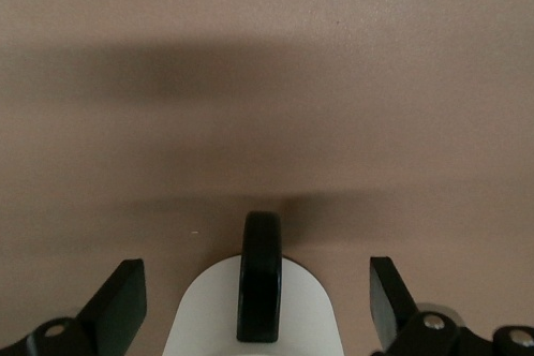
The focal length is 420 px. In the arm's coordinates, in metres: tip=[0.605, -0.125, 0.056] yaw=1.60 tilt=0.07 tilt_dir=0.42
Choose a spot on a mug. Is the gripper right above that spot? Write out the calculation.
Mug: at (208, 321)
Where the gripper would land: (257, 260)
Offset right in the image ≈ -0.023 m
Offset up in the image ≈ -0.033 m
Image right, in the arm's axes = (cos(yaw), sin(yaw)) = (cos(1.60), sin(1.60)) = (-0.029, 1.000)
Image up, in the arm's axes = (-sin(yaw), cos(yaw)) = (-1.000, -0.029)
Move = offset right × image right + offset up × image up = -0.023 × (-0.029, 1.000) + (-0.033) × (-1.000, -0.029) = (0.034, -0.022) m
New position = tip + move = (0.605, -0.125) + (0.034, -0.022) = (0.639, -0.147) m
Length of the move = √(0.034² + (-0.022)²) = 0.040 m
Lined up (within 0.02 m)? 0.040 ≥ 0.02, so no
